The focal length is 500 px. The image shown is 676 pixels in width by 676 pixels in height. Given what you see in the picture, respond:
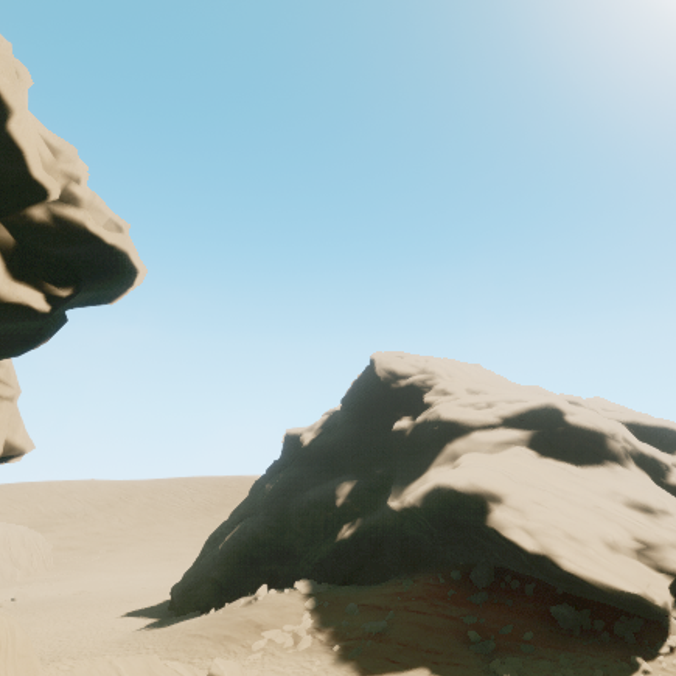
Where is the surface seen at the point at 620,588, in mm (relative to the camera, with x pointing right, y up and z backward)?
(11710, -10098, -20772)

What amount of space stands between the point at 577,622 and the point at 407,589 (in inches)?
356

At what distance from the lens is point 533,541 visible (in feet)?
77.7

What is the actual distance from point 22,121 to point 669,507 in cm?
3137

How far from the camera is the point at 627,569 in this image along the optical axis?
22.0 metres

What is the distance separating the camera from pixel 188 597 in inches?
1658

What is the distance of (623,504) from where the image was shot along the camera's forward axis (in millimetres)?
26523

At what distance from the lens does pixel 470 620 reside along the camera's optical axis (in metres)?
24.2

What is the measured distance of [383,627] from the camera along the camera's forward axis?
2561 centimetres

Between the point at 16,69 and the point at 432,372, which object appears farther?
the point at 432,372

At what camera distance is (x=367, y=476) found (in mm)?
40743

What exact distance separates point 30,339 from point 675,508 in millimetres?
30176

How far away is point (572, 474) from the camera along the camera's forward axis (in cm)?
2927

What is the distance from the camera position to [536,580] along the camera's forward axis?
83.3 ft

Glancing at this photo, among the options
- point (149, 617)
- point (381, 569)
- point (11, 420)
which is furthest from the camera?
point (149, 617)

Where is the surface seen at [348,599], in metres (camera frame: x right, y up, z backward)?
(0.90, -14.59, -30.49)

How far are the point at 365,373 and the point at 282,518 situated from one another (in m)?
16.3

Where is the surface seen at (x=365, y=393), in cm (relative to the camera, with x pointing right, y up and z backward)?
(312, -522, -5020)

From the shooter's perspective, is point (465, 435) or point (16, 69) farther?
point (465, 435)

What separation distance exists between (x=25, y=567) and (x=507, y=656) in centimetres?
8135

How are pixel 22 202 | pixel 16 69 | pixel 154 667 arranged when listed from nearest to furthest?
pixel 16 69
pixel 22 202
pixel 154 667

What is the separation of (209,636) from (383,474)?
14760mm

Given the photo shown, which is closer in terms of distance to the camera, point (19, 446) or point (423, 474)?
point (19, 446)
